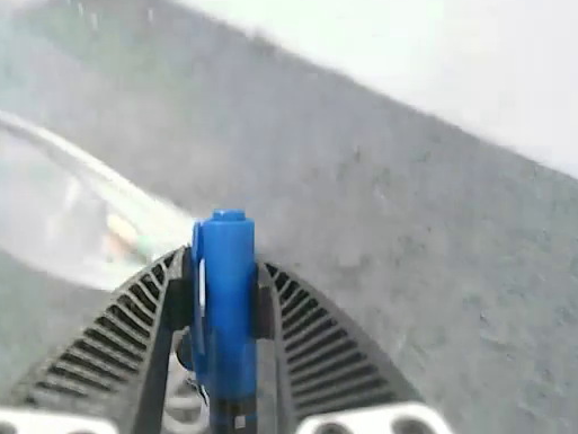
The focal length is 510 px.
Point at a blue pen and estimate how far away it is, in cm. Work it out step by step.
Position in the image: (221, 253)
Opposite edges: (193, 322), (251, 322)
Apparent size = 251 - 193 = 58 px
Physical size: about 1.4 cm
Depth = focal length * physical size / apparent size = 510 * 1.4 / 58 = 12.3 cm
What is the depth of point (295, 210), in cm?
38.4
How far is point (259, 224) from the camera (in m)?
0.375
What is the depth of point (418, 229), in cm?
37.4
